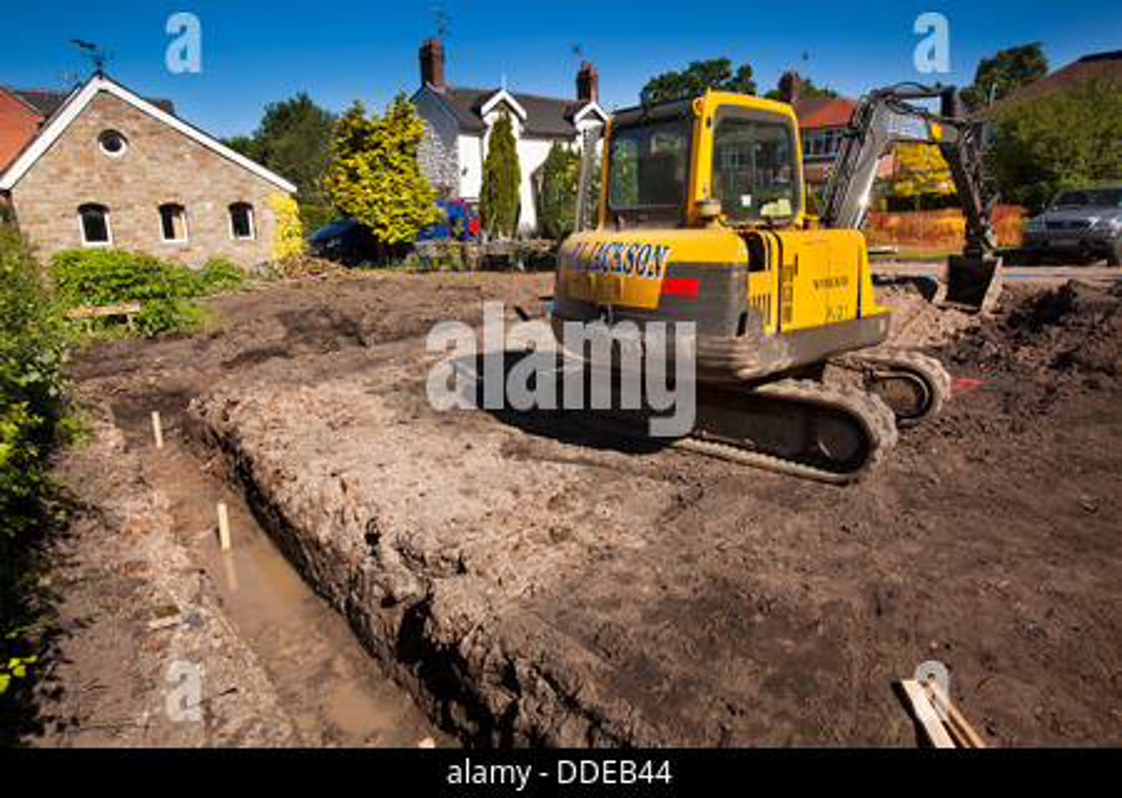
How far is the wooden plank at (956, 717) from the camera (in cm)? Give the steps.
Endpoints: (927, 680), (981, 748)
Physical size ~ 40.2 cm
Size in the image = sqrt((981 - 927)**2 + (748 - 680)**2) = 87 px
Focal length ~ 680 px
Depth = focal length * physical size / size in the image = 680 * 40.2 / 87 = 314.2 cm
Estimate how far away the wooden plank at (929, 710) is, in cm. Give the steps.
Endpoints: (912, 678), (942, 748)
Physical size ~ 35.8 cm
Size in the image = sqrt((942 - 912)**2 + (748 - 678)**2) = 76 px
Depth = focal length * physical size / size in the image = 680 * 35.8 / 76 = 320.3 cm
